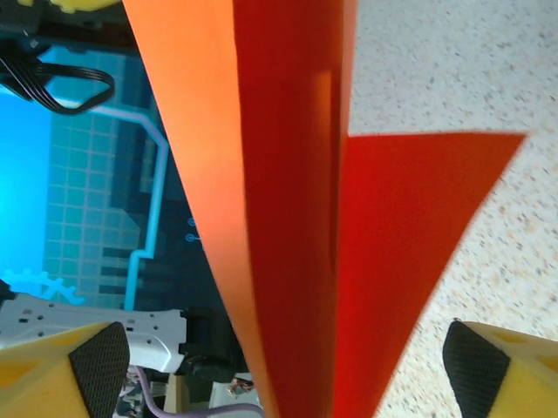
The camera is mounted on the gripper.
Depth comparison of the point at (166, 151) and the point at (465, 121): the farther is the point at (166, 151).
Of the pair the point at (41, 166) and the point at (112, 368), the one farther out is the point at (41, 166).
From the camera, the point at (71, 194) is more distant than the point at (486, 356) by 58.2 cm.
The distance of the point at (41, 166) from the point at (509, 286) is about 72.9 cm.
The depth of the point at (509, 286) is 19.8 cm.
Taking depth into account, the point at (166, 151) and the point at (465, 121) are 57.9 cm apart.
